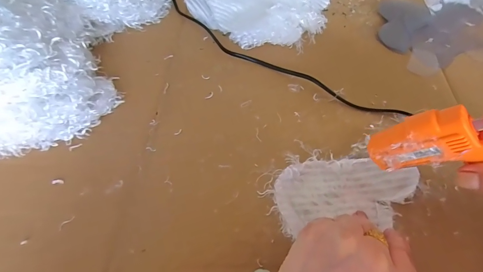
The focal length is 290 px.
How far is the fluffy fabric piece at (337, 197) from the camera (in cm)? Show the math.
Endpoints: (273, 197), (418, 183)
True size ≈ 13.3 cm
Size in the image = √((418 - 273)² + (197 - 183)²) = 146 px
Depth = focal length × true size / size in the image = 290 × 13.3 / 146 = 26.4 cm
